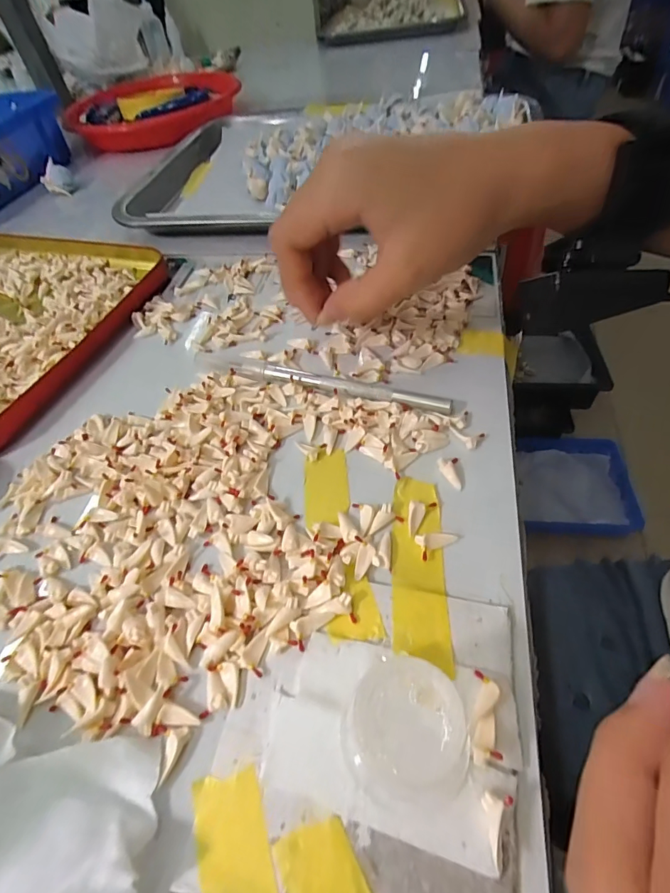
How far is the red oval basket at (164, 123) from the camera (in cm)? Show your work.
Endpoints: (62, 120), (239, 92)
Physical span ≈ 22.9 cm
Span in pixels = √((239 - 62)² + (120 - 92)²) = 179 px
Focal length ≈ 440 px
Depth = focal length · physical span / span in pixels = 440 · 22.9 / 179 = 56.3 cm
